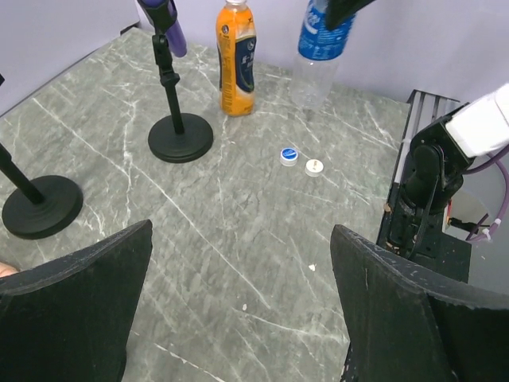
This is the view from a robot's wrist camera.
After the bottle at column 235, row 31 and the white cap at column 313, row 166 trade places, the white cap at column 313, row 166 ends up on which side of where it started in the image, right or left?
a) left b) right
a
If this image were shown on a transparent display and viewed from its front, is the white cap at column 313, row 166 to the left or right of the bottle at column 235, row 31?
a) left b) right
b
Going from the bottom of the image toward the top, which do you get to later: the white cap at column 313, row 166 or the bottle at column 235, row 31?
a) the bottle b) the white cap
a
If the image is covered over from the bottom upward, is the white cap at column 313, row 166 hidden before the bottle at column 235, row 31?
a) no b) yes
b
